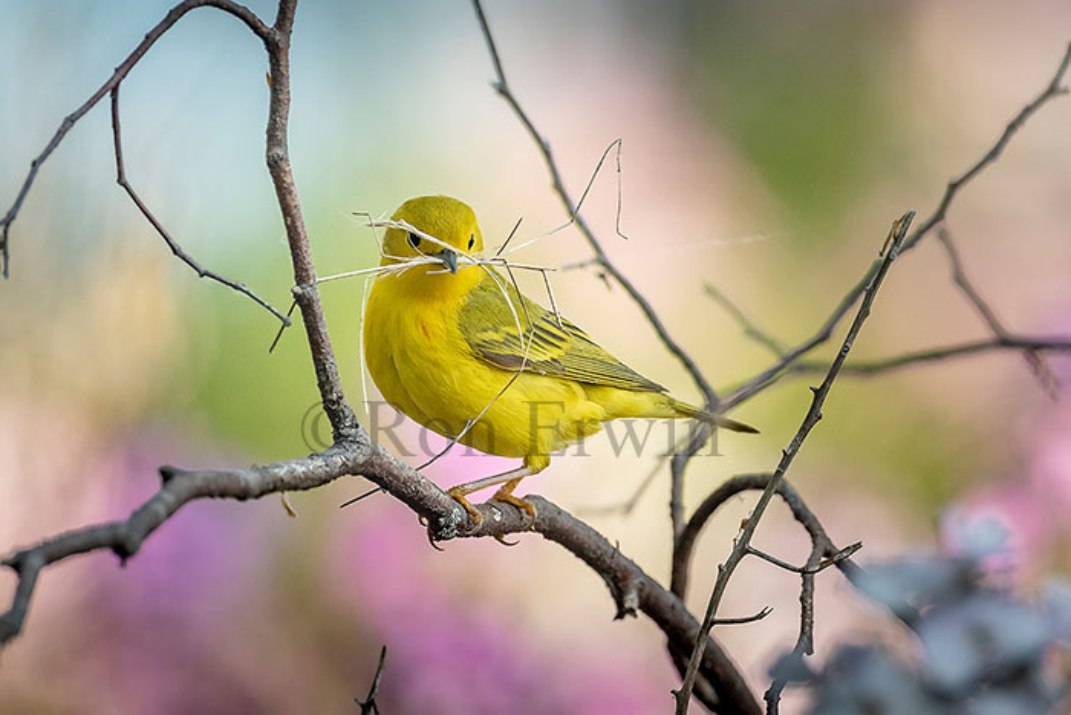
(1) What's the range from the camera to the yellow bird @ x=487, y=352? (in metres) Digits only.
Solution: 0.422
